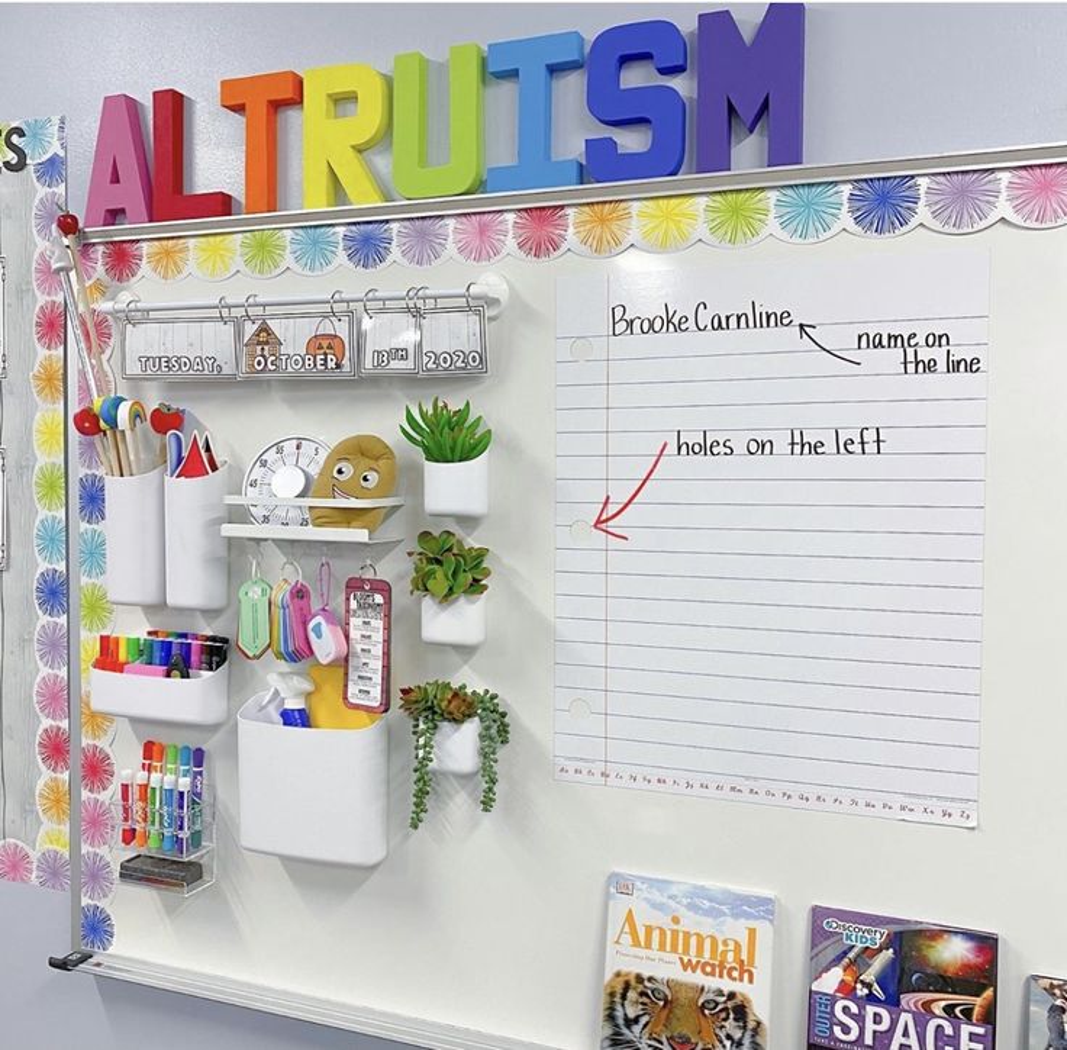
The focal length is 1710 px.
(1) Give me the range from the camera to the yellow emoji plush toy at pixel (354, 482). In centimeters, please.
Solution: 221.5 centimeters.
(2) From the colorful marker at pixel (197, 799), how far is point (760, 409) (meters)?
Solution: 0.970 meters.
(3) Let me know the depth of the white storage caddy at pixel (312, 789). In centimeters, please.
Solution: 226.3 centimeters.
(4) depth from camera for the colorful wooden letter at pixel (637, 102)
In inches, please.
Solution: 83.9 inches.
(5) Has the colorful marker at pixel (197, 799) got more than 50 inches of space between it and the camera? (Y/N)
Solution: Y.
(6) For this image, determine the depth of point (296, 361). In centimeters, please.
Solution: 228.7 centimeters.
